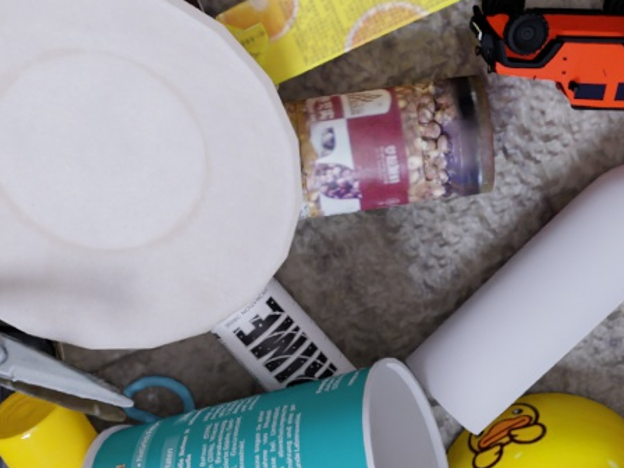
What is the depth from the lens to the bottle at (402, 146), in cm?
59.9
